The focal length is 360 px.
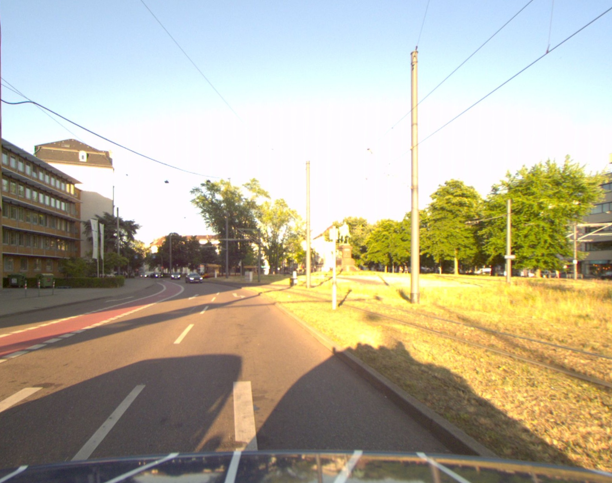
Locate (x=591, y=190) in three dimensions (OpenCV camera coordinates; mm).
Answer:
(34701, -5960, 53674)

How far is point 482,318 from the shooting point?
1306 centimetres

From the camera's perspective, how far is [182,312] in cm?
1452

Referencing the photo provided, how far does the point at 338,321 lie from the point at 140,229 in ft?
190

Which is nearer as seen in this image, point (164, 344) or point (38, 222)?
point (164, 344)

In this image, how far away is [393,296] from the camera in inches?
881

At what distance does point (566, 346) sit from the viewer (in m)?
8.67

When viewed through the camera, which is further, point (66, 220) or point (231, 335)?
point (66, 220)

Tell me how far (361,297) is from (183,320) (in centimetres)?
1243

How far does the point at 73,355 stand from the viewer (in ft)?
21.4

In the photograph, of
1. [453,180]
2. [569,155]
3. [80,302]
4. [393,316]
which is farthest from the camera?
[453,180]

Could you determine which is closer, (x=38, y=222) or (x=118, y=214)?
(x=38, y=222)

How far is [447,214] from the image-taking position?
212 feet

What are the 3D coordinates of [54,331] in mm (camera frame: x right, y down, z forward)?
(-7616, 2695, 9366)

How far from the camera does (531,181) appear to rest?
177ft

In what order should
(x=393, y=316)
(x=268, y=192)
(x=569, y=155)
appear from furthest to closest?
1. (x=268, y=192)
2. (x=569, y=155)
3. (x=393, y=316)

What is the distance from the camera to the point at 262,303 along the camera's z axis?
17858 millimetres

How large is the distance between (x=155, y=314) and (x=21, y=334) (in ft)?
16.7

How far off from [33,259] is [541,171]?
66156mm

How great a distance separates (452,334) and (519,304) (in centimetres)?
887

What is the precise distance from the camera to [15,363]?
19.3 feet

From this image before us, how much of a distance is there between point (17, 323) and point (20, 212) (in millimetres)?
37783

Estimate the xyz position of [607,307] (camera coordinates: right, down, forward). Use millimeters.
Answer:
(11933, 2833, 17106)
